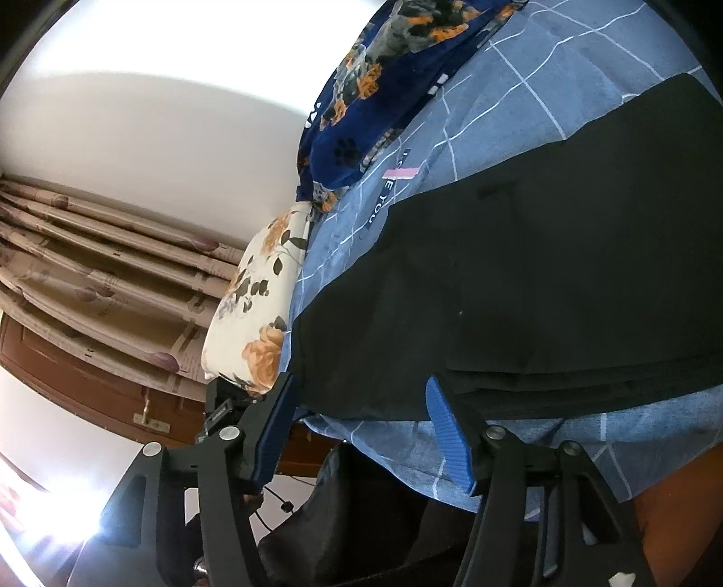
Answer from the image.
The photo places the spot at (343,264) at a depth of 478 millimeters.
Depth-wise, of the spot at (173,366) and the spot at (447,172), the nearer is the spot at (447,172).
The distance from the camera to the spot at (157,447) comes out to 61 millimeters.
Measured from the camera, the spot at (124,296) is 872 millimeters away.
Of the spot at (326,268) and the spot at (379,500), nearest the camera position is the spot at (379,500).
